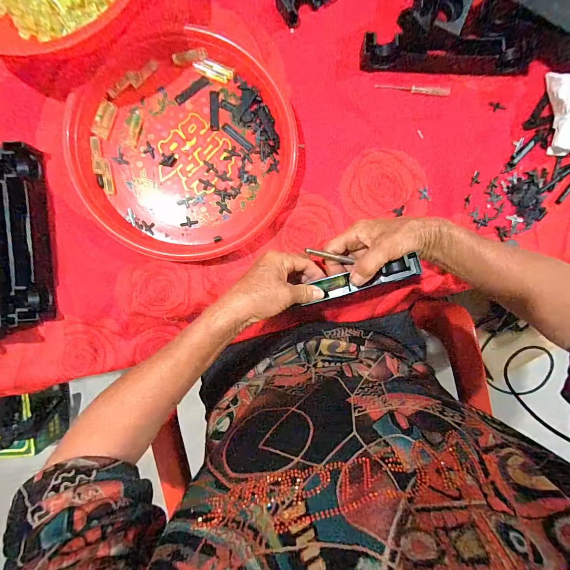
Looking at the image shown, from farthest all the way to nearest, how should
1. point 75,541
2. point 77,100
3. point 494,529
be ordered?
point 77,100, point 75,541, point 494,529

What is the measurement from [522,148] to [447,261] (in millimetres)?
198

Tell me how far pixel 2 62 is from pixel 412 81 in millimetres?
481

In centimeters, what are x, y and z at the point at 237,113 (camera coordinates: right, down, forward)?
(-5.5, -20.5, 39.6)

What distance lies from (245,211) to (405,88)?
0.806 feet

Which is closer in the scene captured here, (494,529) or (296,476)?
(494,529)

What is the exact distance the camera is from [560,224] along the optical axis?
15.57 inches

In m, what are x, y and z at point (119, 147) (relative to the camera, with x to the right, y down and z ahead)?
(-0.194, -0.161, 0.394)

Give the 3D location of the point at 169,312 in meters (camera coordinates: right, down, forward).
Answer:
(-0.145, 0.036, 0.410)

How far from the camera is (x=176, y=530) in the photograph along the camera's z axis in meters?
0.198

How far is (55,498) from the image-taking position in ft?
0.780

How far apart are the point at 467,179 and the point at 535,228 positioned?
11.0cm

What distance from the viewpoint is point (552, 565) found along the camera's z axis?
0.155 m

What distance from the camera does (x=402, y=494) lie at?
0.609ft

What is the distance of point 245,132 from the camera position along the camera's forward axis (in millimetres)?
397

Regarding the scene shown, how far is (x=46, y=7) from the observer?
371 mm

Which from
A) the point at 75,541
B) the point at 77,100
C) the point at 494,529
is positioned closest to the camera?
the point at 494,529

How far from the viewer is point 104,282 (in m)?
0.403

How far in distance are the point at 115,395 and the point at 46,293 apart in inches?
7.58

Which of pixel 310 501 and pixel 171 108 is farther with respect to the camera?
pixel 171 108

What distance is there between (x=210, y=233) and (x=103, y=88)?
0.661 feet

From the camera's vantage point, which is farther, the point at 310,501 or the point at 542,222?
the point at 542,222

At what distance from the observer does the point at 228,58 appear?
38.8cm
